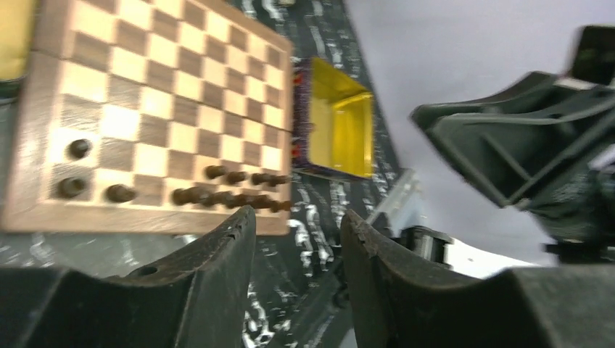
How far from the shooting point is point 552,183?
8.55 inches

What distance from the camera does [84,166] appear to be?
0.863ft

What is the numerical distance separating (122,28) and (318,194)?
34.5 centimetres

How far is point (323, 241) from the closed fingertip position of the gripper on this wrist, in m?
0.381

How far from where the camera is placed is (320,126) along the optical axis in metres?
0.545

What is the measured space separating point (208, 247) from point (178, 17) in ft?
1.097

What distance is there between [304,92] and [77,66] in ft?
0.882

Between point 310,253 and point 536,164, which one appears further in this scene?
point 310,253

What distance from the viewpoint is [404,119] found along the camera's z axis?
0.724 metres

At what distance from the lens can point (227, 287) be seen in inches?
3.74

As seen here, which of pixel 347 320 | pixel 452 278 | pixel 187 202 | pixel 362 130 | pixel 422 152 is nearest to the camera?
pixel 452 278

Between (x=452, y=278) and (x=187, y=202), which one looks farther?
(x=187, y=202)

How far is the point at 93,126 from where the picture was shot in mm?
271

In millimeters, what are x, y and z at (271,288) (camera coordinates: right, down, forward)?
(-41, 153, 428)

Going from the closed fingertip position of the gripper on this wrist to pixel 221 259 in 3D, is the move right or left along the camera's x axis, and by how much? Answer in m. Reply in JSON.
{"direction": "left", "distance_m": 0.020}

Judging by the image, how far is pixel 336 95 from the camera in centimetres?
58.4

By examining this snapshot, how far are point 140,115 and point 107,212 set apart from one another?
0.096m

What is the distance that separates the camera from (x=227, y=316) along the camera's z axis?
9.4cm

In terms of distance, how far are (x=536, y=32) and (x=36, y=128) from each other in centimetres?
69.6

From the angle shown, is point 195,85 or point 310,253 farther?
point 310,253

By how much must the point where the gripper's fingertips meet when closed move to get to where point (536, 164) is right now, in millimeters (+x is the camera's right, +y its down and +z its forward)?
(165, -26, 66)

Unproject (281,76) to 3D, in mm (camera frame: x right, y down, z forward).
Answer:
(-29, -145, 450)

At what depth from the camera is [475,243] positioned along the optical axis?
2.565 feet

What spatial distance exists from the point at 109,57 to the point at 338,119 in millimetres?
396

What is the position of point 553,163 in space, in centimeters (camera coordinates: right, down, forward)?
(17.3, -0.9, 21.2)

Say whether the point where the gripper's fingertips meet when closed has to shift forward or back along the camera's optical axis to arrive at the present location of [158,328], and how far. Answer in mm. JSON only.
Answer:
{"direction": "back", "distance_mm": 94}

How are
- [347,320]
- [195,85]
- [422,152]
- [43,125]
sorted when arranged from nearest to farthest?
[43,125] → [195,85] → [347,320] → [422,152]
